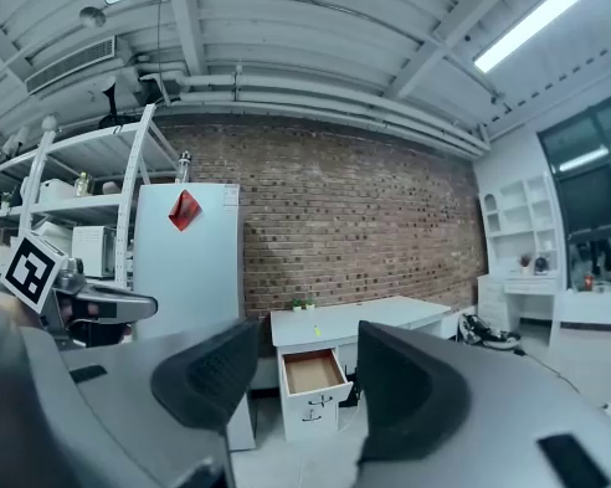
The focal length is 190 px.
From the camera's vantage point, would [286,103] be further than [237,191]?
Yes

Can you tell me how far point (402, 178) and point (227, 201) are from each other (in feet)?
5.949

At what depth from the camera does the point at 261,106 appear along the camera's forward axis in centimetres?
133.8

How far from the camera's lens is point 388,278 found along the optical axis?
1679 millimetres

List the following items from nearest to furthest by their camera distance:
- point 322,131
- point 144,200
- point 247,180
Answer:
point 144,200, point 247,180, point 322,131

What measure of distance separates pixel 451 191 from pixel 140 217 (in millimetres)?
3019

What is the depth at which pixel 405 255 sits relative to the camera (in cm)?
174.9

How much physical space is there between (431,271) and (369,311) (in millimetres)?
1051

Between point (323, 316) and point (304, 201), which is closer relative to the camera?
point (323, 316)

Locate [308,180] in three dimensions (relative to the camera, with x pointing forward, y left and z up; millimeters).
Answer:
(1573, -28, 550)

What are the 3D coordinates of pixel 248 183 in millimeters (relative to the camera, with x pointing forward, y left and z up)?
(1452, 463, 497)

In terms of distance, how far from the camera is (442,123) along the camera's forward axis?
5.037 feet

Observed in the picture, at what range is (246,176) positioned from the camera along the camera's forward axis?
1452 mm

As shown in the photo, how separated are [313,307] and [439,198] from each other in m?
1.926

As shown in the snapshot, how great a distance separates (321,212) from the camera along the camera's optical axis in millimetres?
1574

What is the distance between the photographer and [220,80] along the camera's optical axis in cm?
104.6

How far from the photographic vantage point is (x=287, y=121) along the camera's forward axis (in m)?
1.580
